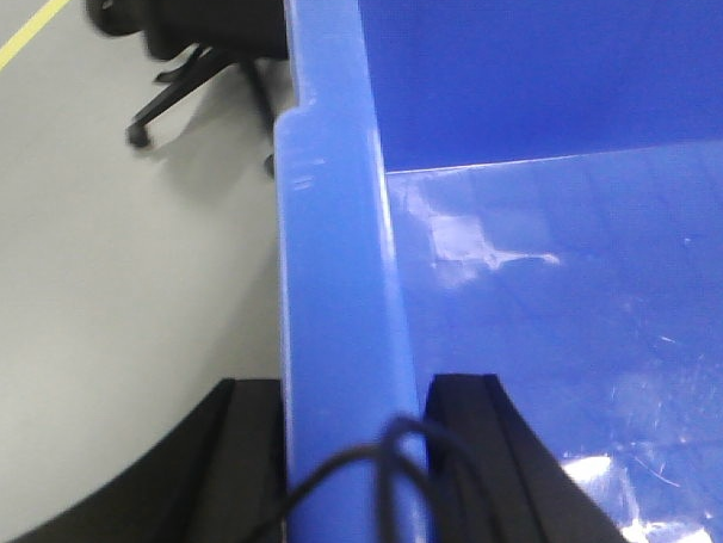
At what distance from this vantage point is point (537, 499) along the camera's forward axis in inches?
3.10

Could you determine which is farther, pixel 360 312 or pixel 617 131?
pixel 617 131

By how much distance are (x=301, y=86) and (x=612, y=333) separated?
0.222m

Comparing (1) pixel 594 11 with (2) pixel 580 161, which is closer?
(1) pixel 594 11

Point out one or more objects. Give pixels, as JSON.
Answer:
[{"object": "blue bin", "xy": [339, 282]}]

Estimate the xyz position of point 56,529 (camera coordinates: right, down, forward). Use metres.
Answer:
(-0.035, 0.030, 0.069)

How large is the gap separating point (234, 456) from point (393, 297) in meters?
0.042

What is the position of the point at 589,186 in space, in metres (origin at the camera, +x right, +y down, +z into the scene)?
(0.123, -0.046, 0.319)

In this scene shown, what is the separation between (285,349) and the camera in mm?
107

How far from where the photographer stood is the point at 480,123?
0.957 feet

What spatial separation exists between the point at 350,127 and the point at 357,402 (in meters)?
0.051

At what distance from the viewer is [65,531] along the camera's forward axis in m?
0.068

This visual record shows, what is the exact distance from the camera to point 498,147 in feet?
1.019

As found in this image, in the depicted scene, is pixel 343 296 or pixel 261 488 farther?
pixel 343 296

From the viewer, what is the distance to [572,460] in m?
0.265

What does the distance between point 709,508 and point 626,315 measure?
8.8 cm

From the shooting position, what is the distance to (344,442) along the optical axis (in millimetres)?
103

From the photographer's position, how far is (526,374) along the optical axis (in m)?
0.280
